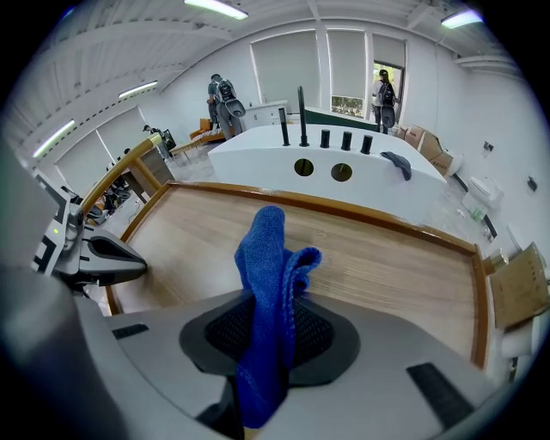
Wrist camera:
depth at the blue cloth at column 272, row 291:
8.6 cm
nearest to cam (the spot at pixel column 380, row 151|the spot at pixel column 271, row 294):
the spot at pixel column 271, row 294
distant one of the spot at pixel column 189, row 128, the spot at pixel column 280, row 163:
the spot at pixel column 189, row 128
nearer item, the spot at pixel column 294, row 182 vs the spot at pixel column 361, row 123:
the spot at pixel column 294, row 182
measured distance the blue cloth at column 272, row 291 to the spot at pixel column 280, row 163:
71.7 cm
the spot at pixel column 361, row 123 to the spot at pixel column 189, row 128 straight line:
477.1 cm
